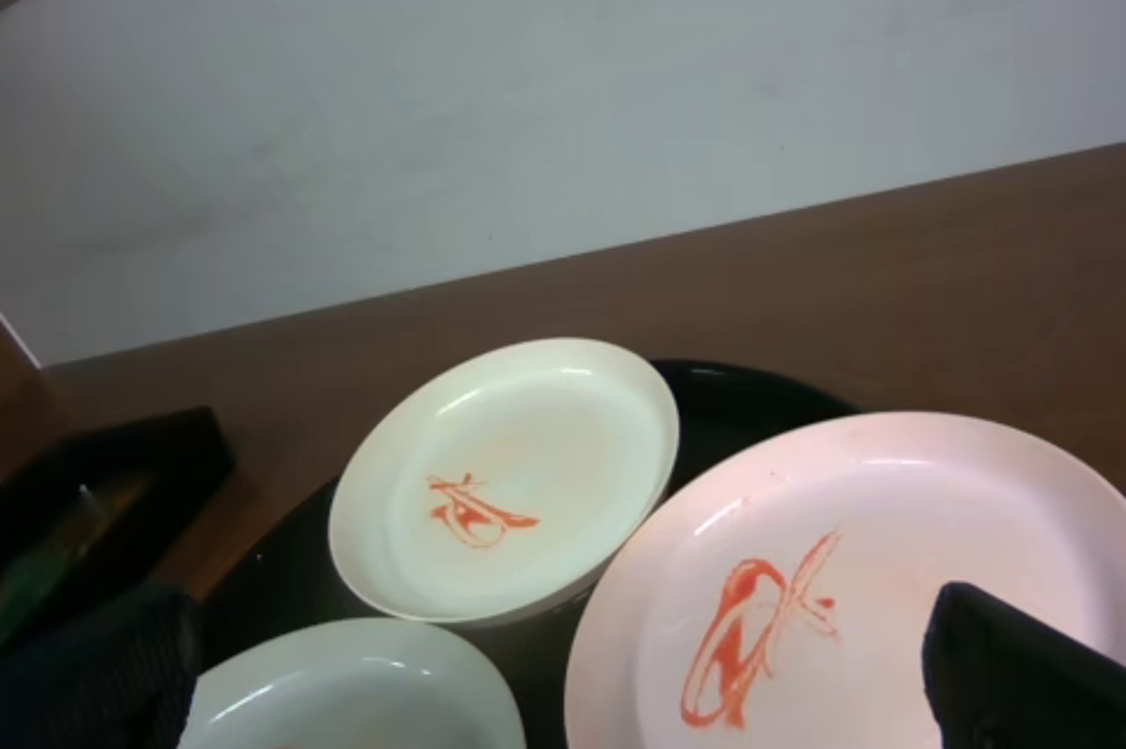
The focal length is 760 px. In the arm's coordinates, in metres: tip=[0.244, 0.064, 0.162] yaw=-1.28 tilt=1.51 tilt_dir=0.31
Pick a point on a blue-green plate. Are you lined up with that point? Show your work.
Blue-green plate: at (354, 705)
Where the gripper would land if lowered vertically: below the picture
Error right in the picture ≈ -0.148 m
Error up in the picture ≈ 0.133 m
Picture right, in the arm's axes = (cos(yaw), sin(yaw)) = (cos(-1.28), sin(-1.28)) = (0.287, -0.958)
Picture up, in the arm's axes = (-sin(yaw), cos(yaw)) = (0.958, 0.287)
Move = error right × picture right + error up × picture up = -0.148 × (0.287, -0.958) + 0.133 × (0.958, 0.287) = (0.085, 0.180) m
Target = tip + move = (0.244, 0.064) + (0.085, 0.180) = (0.329, 0.244) m
Length of the move = √(0.085² + 0.180²) = 0.199 m
Lined up (within 0.02 m)? 0.199 ≥ 0.02, so no
